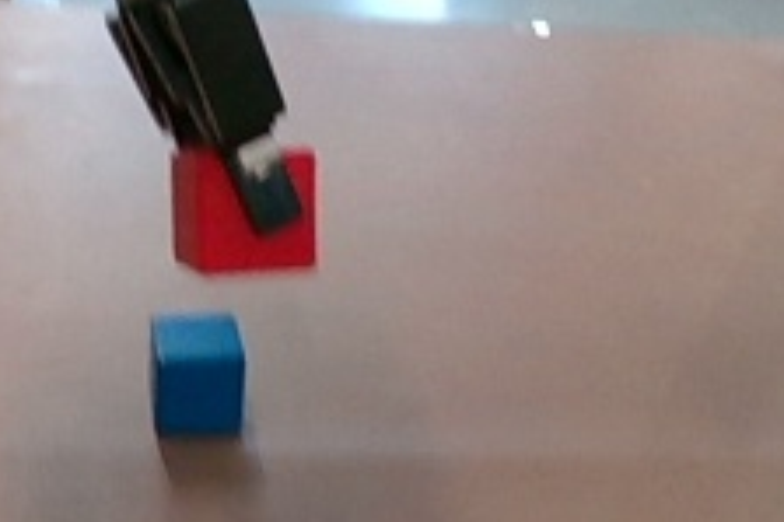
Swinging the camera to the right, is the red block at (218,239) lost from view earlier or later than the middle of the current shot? Earlier.
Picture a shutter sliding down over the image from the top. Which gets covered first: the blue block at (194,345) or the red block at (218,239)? The red block.
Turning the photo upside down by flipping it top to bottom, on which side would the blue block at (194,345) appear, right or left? Left.
